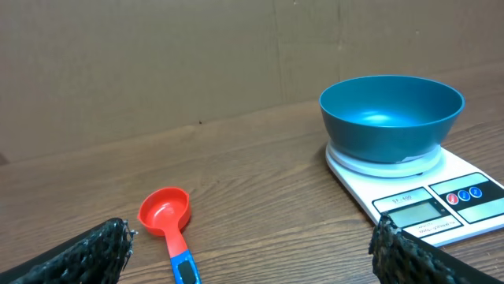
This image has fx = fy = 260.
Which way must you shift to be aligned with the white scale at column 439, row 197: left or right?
right

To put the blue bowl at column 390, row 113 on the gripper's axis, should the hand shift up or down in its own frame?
down

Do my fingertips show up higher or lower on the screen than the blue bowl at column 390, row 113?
lower

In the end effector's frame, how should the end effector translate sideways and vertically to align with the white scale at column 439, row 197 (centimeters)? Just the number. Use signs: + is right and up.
20.9, -10.7

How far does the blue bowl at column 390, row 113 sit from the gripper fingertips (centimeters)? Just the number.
38.2

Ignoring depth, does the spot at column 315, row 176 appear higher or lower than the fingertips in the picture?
higher

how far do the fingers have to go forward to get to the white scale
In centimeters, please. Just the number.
15.6

